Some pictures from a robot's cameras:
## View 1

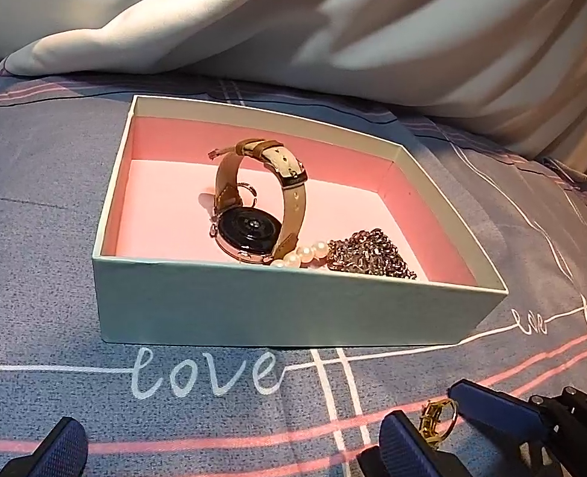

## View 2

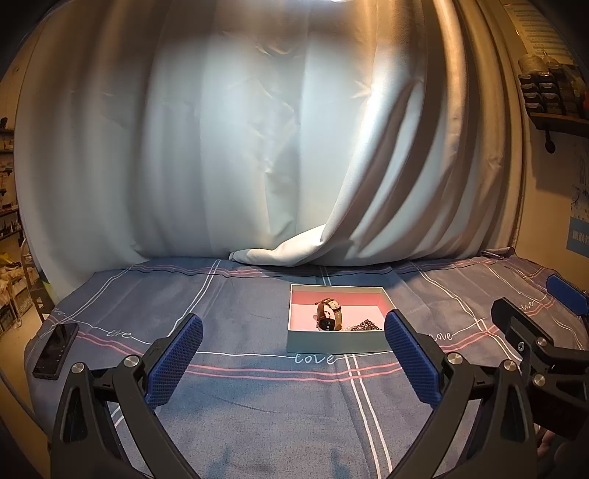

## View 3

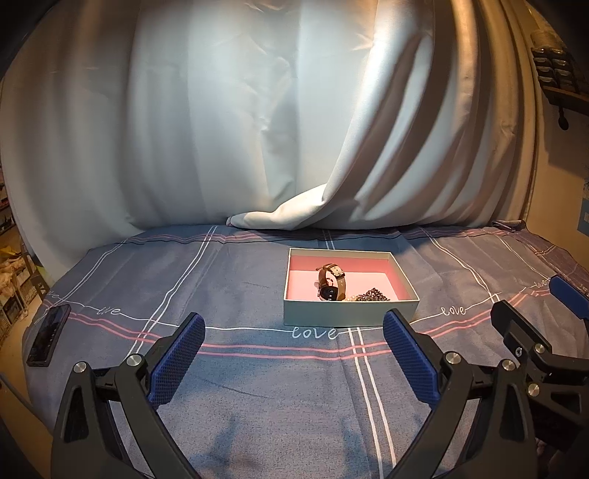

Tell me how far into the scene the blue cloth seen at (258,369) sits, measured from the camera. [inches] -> 9.3 in
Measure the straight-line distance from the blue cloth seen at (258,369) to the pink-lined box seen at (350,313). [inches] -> 5.6 in
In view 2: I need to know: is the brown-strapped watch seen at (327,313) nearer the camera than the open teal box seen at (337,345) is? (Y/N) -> N
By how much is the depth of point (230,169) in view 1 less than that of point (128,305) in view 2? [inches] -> 8.1 in
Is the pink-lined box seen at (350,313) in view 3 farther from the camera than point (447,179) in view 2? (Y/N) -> N
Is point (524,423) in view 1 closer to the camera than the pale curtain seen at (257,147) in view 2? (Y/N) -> Y
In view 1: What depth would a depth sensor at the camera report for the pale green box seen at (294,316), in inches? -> 5.7 in
